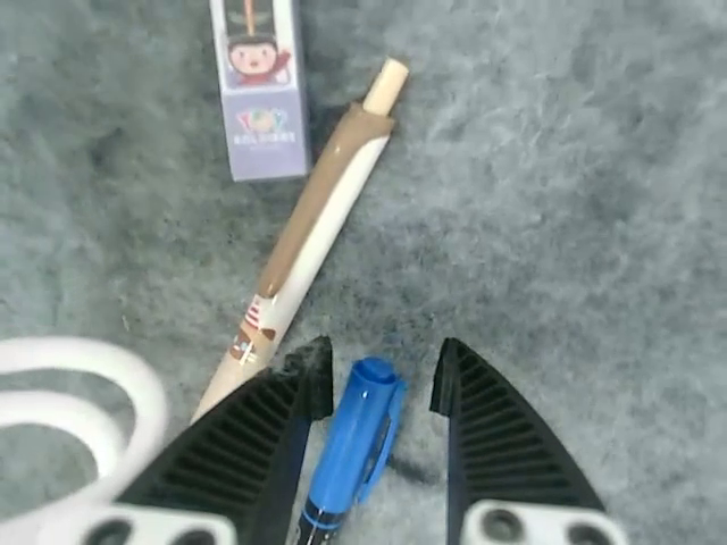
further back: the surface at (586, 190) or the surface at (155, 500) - The surface at (586, 190)
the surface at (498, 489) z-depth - 8.5cm
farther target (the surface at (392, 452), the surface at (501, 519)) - The surface at (392, 452)
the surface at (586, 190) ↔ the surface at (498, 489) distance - 7.7cm
